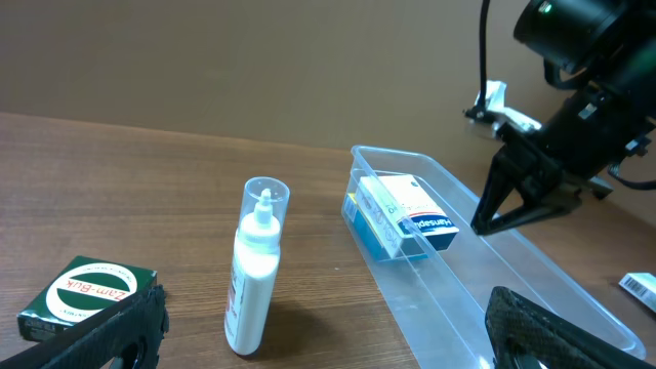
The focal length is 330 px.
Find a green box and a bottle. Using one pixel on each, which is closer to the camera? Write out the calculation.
Green box: pixel (94, 282), depth ~ 25.3 cm
Bottle: pixel (256, 252), depth ~ 21.5 cm
Comparison: 21.5 < 25.3
Closer to the camera: bottle
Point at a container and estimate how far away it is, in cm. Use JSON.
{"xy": [436, 287], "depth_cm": 27.1}
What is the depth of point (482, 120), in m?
0.330
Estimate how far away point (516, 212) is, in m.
0.290
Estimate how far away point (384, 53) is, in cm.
59.8
